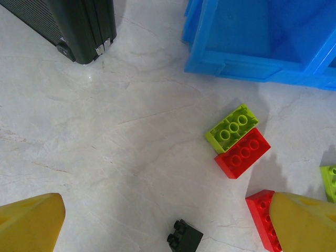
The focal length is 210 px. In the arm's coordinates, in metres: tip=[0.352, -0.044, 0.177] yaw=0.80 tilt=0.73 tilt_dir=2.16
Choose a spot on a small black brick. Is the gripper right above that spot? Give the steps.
Small black brick: at (184, 239)
Where the gripper would land: (141, 190)
Gap right in the picture ≈ 0.042 m
Gap up in the picture ≈ -0.047 m
Picture right, in the arm's axes = (cos(yaw), sin(yaw)) = (cos(0.80), sin(0.80)) = (0.697, 0.717)
Picture up, in the arm's axes = (-sin(yaw), cos(yaw)) = (-0.717, 0.697)
Move = gap right · picture right + gap up · picture up = 0.042 · (0.697, 0.717) + (-0.047) · (-0.717, 0.697) = (0.063, -0.003) m
Goal = tip + move = (0.352, -0.044) + (0.063, -0.003) = (0.415, -0.047) m
Distance to move = √(0.063² + (-0.003)²) = 0.063 m
Lined up (within 0.02 m)? 0.063 ≥ 0.02, so no
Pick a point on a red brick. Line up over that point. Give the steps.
Red brick: at (259, 212)
Where the gripper would land: (141, 190)
Gap right in the picture ≈ 0.136 m
Gap up in the picture ≈ -0.027 m
Picture right, in the arm's axes = (cos(yaw), sin(yaw)) = (cos(0.80), sin(0.80)) = (0.697, 0.717)
Picture up, in the arm's axes = (-sin(yaw), cos(yaw)) = (-0.717, 0.697)
Move = gap right · picture right + gap up · picture up = 0.136 · (0.697, 0.717) + (-0.027) · (-0.717, 0.697) = (0.114, 0.079) m
Goal = tip + move = (0.352, -0.044) + (0.114, 0.079) = (0.466, 0.035) m
Distance to move = √(0.114² + 0.079²) = 0.139 m
Lined up to begin with (within 0.02 m)? 0.139 ≥ 0.02, so no
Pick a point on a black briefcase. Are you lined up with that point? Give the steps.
Black briefcase: at (78, 26)
Where the gripper would land: (141, 190)
Gap right in the picture ≈ -0.066 m
Gap up in the picture ≈ 0.145 m
Picture right, in the arm's axes = (cos(yaw), sin(yaw)) = (cos(0.80), sin(0.80)) = (0.697, 0.717)
Picture up, in the arm's axes = (-sin(yaw), cos(yaw)) = (-0.717, 0.697)
Move = gap right · picture right + gap up · picture up = -0.066 · (0.697, 0.717) + 0.145 · (-0.717, 0.697) = (-0.150, 0.054) m
Goal = tip + move = (0.352, -0.044) + (-0.150, 0.054) = (0.202, 0.010) m
Distance to move = √((-0.150)² + 0.054²) = 0.159 m
Lined up (within 0.02 m)? 0.159 ≥ 0.02, so no
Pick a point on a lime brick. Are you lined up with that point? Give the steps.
Lime brick: at (233, 128)
Where the gripper would land: (141, 190)
Gap right in the picture ≈ 0.113 m
Gap up in the picture ≈ 0.075 m
Picture right, in the arm's axes = (cos(yaw), sin(yaw)) = (cos(0.80), sin(0.80)) = (0.697, 0.717)
Picture up, in the arm's axes = (-sin(yaw), cos(yaw)) = (-0.717, 0.697)
Move = gap right · picture right + gap up · picture up = 0.113 · (0.697, 0.717) + 0.075 · (-0.717, 0.697) = (0.025, 0.133) m
Goal = tip + move = (0.352, -0.044) + (0.025, 0.133) = (0.377, 0.089) m
Distance to move = √(0.025² + 0.133²) = 0.135 m
Lined up (within 0.02 m)? 0.135 ≥ 0.02, so no
